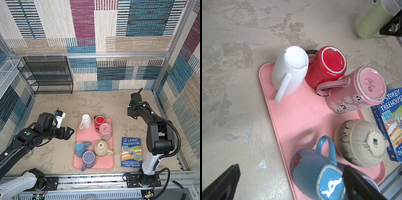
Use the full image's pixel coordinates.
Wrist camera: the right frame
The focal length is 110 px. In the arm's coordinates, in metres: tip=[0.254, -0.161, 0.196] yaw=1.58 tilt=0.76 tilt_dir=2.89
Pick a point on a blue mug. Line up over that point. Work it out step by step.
Blue mug: pixel (312, 171)
Going straight down, the gripper lands at: (271, 140)
Error right in the picture ≈ 0.063 m
Error up in the picture ≈ -0.040 m
Picture right, in the arm's axes = (cos(yaw), sin(yaw)) = (cos(1.58), sin(1.58)) = (-0.009, 1.000)
Picture up, in the arm's axes = (-sin(yaw), cos(yaw)) = (-1.000, -0.009)
Move = error right × picture right + error up × picture up = 0.063 × (-0.009, 1.000) + (-0.040) × (-1.000, -0.009) = (0.039, 0.063) m
New position = tip + move = (0.254, -0.161) + (0.039, 0.063) = (0.293, -0.098) m
Length of the move = √(0.039² + 0.063²) = 0.074 m
Lined up to begin with (within 0.02 m)? 0.074 ≥ 0.02, so no
